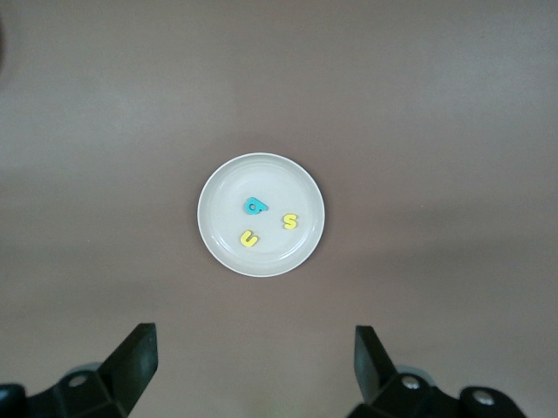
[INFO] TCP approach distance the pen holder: Not in this picture.
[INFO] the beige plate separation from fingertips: 39 centimetres.
